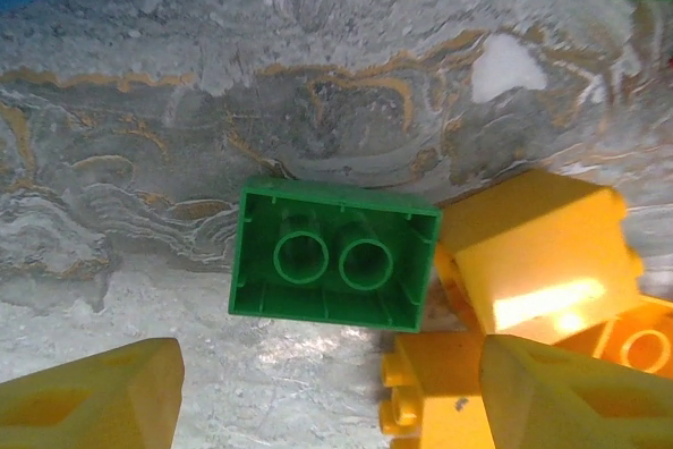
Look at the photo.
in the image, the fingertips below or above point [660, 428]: above
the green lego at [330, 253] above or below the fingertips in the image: above
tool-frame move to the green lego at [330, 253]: 0.0 centimetres right, then 0.7 centimetres up, then 3.0 centimetres forward
